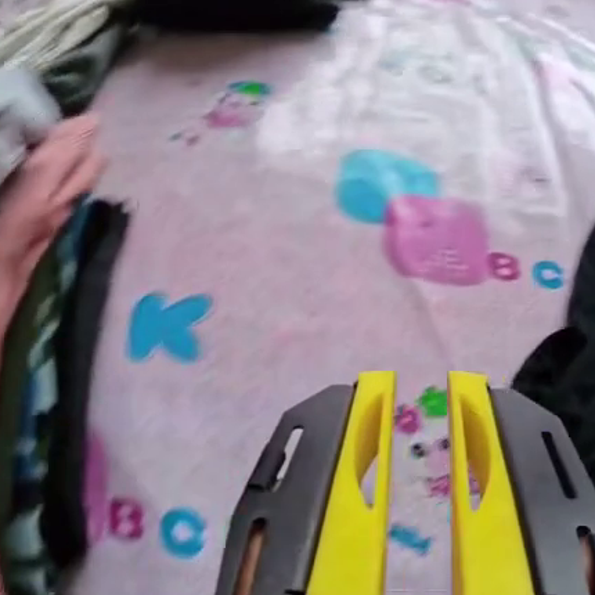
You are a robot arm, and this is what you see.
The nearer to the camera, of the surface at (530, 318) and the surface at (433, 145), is the surface at (530, 318).
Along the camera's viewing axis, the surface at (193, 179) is 55.2 centimetres out.
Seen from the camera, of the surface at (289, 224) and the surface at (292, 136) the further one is the surface at (292, 136).
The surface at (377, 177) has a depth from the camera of 54.6 centimetres.
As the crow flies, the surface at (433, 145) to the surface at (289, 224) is 27.3 centimetres.
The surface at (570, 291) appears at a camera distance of 45.8 centimetres.
